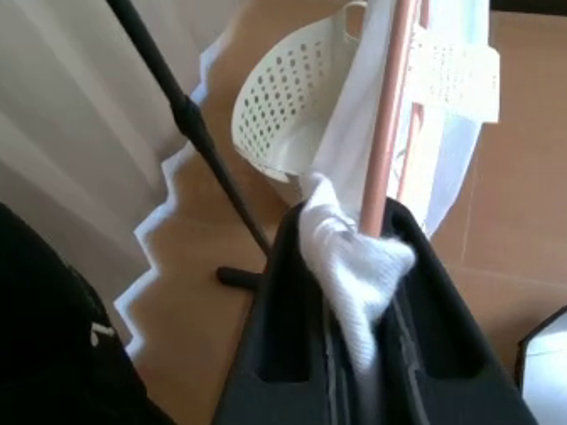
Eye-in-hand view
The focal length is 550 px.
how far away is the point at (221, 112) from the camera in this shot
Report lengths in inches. Approximately 60.6 inches
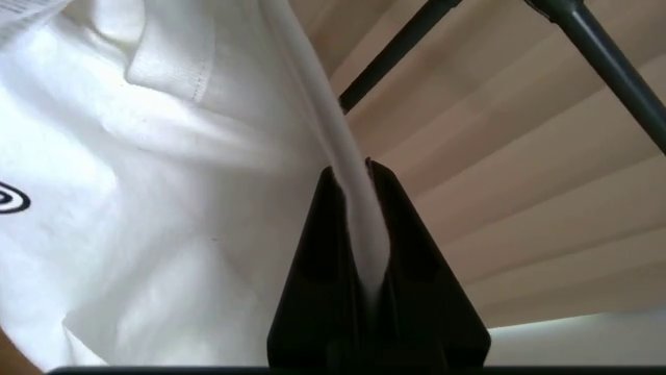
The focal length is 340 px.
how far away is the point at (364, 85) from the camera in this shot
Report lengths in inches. Approximately 13.7 inches
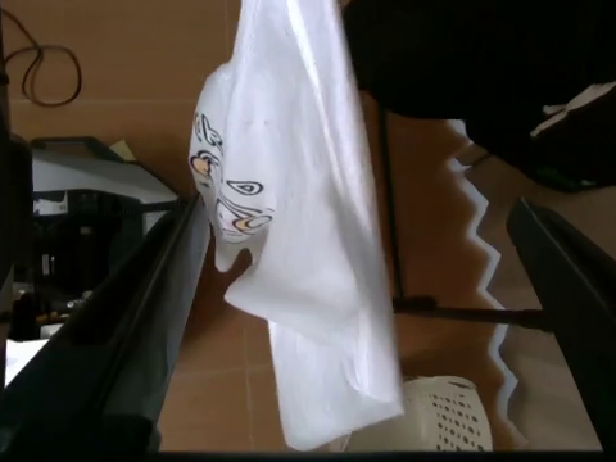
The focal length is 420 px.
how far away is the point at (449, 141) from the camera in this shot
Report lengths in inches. Approximately 51.3 inches
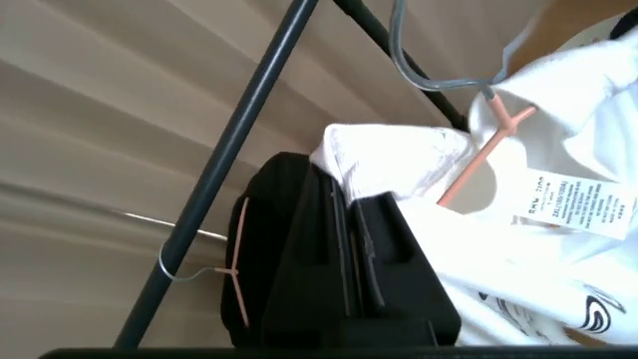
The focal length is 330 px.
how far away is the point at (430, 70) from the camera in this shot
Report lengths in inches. Approximately 39.4 inches
